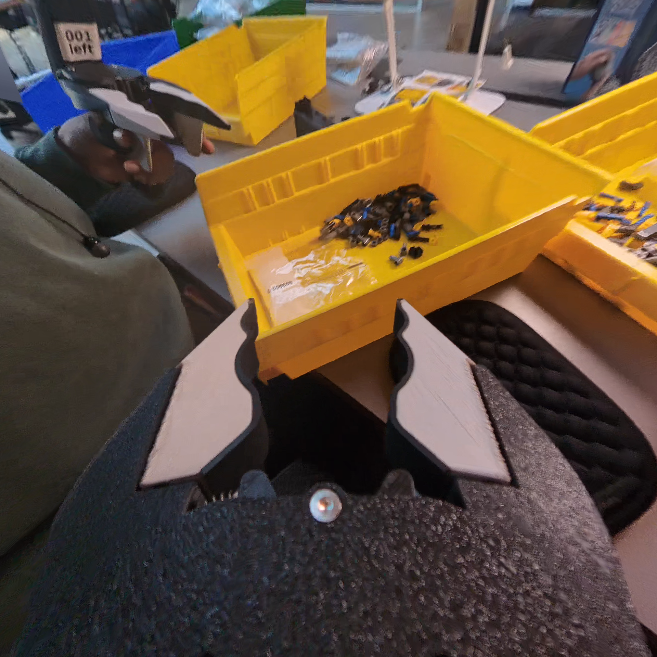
Could you tell me how far apart the spot at pixel <634, 287> and the spot at pixel <201, 291> really are?
Options: 279 millimeters | 431 millimeters
Answer:
431 millimeters
Could you tell me how far apart the spot at pixel <58, 219> and the spot at pixel <127, 208> really are?
Options: 215 millimeters | 84 millimeters | 134 millimeters | 52 millimeters
Answer:
215 millimeters
Could you tell me how far apart the spot at pixel <289, 433> and the spot at pixel <439, 31> really are?
Options: 3976 millimeters | 1897 millimeters
Answer:
3976 millimeters
How far into the scene is the spot at pixel <127, 208>, counting from the camera?
Options: 218 millimeters | 779 millimeters | 412 millimeters | 116 millimeters
Answer:
412 millimeters
how far behind the spot at pixel <634, 287>, depth-wise, is the spot at pixel <201, 291>?
Options: 241 millimeters | 78 millimeters | 137 millimeters
Answer:
137 millimeters
What's the range from the camera to the spot at pixel <289, 433>?
Options: 266 millimeters | 190 millimeters | 136 millimeters
Answer:
266 millimeters
